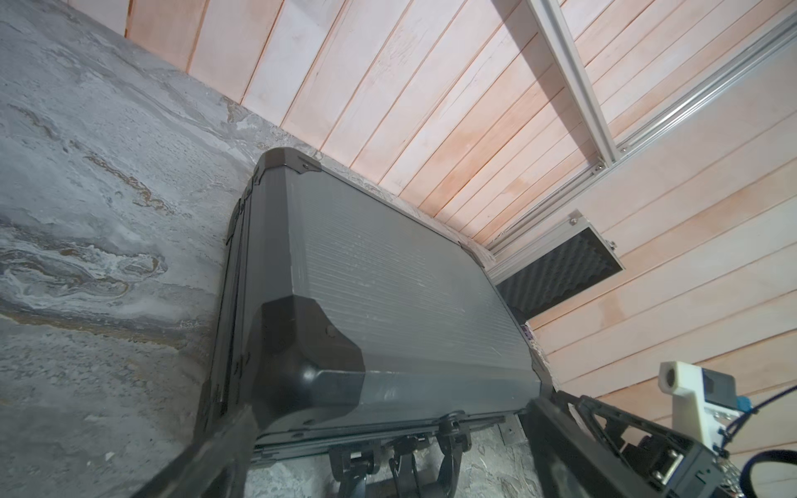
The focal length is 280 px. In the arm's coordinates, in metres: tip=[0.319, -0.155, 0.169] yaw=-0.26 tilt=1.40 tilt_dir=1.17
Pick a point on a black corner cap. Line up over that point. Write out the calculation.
Black corner cap: pixel (311, 345)
Where the gripper would land: below the picture
Offset right in the picture ≈ -0.018 m
Offset up in the picture ≈ 0.038 m
Picture right, in the arm's axes = (cos(yaw), sin(yaw)) = (cos(-0.26), sin(-0.26)) = (0.966, -0.257)
Picture up, in the arm's axes = (-sin(yaw), cos(yaw)) = (0.257, 0.966)
Move = offset right × picture right + offset up × picture up = -0.018 × (0.966, -0.257) + 0.038 × (0.257, 0.966) = (-0.008, 0.041) m
Goal = tip + move = (0.319, -0.155) + (-0.008, 0.041) = (0.311, -0.114) m
Length of the move = √((-0.008)² + 0.041²) = 0.042 m
Lined up before the move (within 0.02 m)? 0.042 ≥ 0.02, so no
